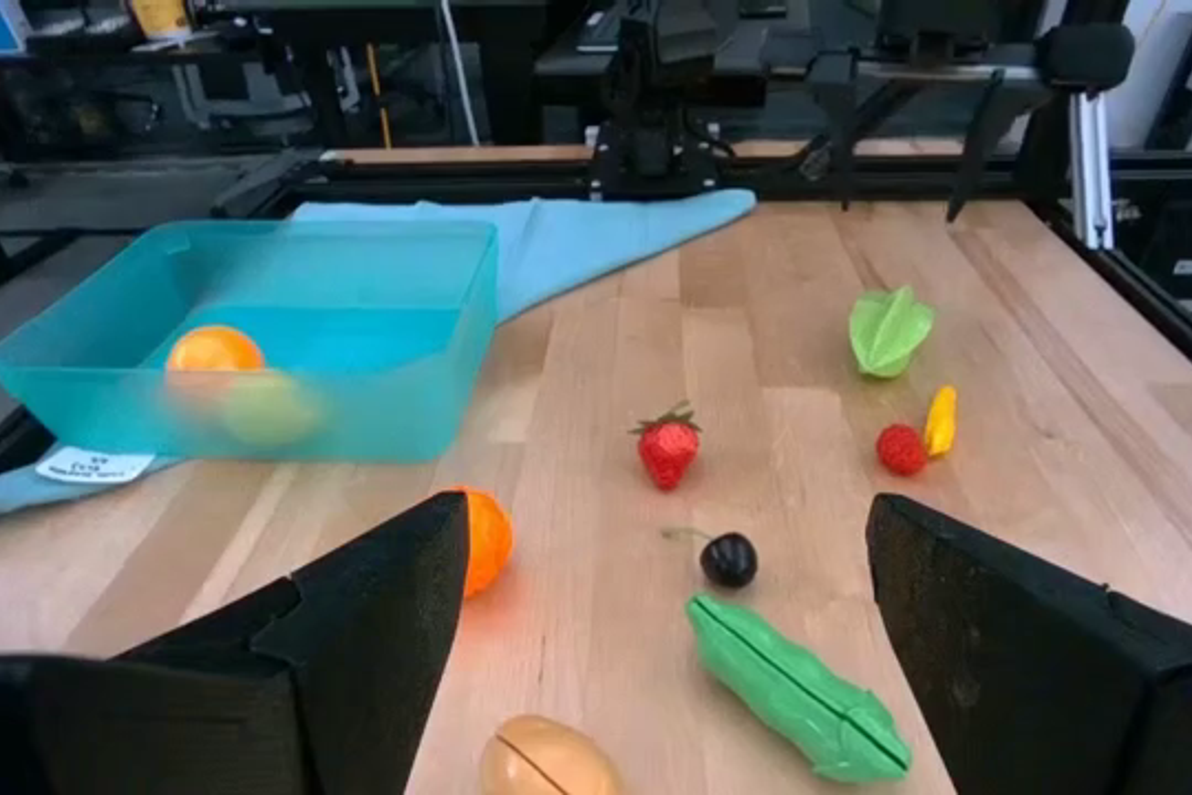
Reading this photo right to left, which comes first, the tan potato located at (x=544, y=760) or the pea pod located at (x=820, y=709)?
The pea pod

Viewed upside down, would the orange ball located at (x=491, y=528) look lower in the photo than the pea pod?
Yes

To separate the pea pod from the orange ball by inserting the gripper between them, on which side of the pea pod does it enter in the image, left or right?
Left

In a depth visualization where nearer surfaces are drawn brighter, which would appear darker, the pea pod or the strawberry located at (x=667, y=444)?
The strawberry

